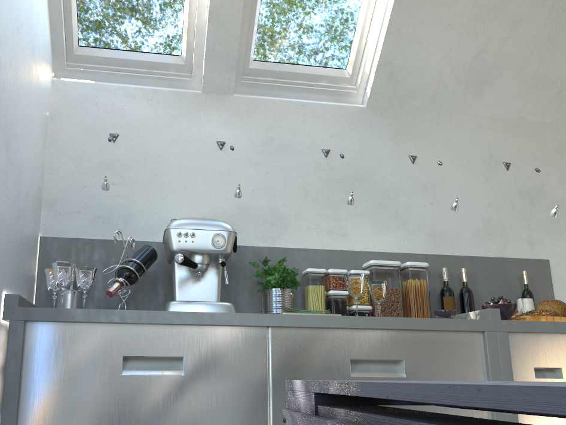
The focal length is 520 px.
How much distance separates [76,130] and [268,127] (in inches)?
41.6

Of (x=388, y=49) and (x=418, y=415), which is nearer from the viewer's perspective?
(x=418, y=415)

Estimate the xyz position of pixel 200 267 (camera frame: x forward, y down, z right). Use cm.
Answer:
(235, 25, -38)

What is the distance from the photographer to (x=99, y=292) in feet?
8.20

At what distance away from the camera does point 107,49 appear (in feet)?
9.62

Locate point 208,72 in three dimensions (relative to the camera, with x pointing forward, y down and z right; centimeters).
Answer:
(295, -77, -40)

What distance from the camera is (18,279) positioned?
2102 millimetres

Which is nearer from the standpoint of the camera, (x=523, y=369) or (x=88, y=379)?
(x=88, y=379)

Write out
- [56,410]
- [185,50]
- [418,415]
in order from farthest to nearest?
[185,50] → [56,410] → [418,415]

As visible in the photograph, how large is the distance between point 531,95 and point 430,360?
1957mm

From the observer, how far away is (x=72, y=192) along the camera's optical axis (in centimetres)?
263

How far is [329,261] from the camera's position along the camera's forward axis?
287cm

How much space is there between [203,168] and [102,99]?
0.67 m

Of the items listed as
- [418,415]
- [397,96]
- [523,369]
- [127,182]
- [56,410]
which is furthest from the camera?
[397,96]

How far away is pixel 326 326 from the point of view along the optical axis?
7.13 ft

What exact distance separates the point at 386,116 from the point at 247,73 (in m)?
0.86

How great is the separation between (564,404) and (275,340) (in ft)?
6.30

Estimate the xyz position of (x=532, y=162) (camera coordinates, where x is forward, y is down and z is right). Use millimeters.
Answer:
(3418, -293, 1510)

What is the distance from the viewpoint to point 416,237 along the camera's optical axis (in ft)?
10.0

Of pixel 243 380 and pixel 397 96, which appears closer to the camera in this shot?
pixel 243 380

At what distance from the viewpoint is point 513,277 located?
10.3 feet

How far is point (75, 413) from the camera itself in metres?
1.84

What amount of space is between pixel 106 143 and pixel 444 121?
2.01 meters
